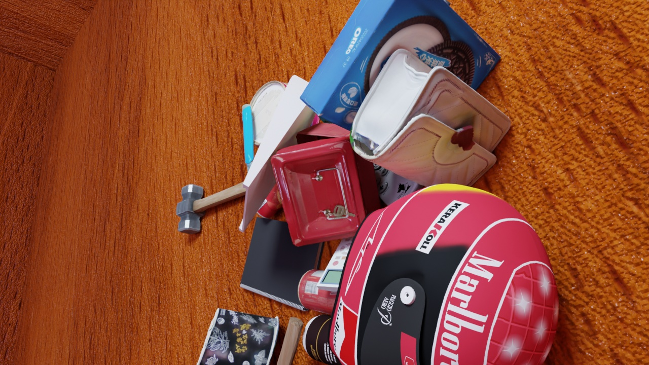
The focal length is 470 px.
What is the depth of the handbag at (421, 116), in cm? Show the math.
Endpoints: (363, 100), (496, 161)
True size ≈ 19.0 cm
Size in the image = √((496 − 363)² + (161 − 100)²) = 146 px
Depth = focal length × true size / size in the image = 470 × 19.0 / 146 = 61.2 cm
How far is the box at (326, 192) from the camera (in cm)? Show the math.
Endpoints: (311, 127), (342, 239)
True size ≈ 18.7 cm
Size in the image = √((342 − 311)² + (239 − 127)²) = 116 px
Depth = focal length × true size / size in the image = 470 × 18.7 / 116 = 75.8 cm
